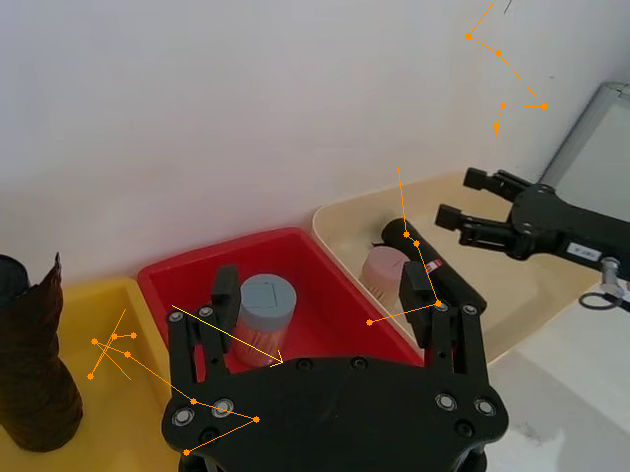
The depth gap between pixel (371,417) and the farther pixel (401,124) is 0.368 meters.
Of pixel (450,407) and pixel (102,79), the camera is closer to pixel (450,407).
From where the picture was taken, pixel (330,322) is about 0.417 meters away.
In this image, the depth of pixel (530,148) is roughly 0.730 meters.
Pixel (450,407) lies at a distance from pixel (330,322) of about 0.321 meters.
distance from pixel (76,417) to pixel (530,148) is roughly 0.795 meters
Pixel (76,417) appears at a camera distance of 0.295 meters.
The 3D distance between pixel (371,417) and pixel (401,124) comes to 0.421 meters.
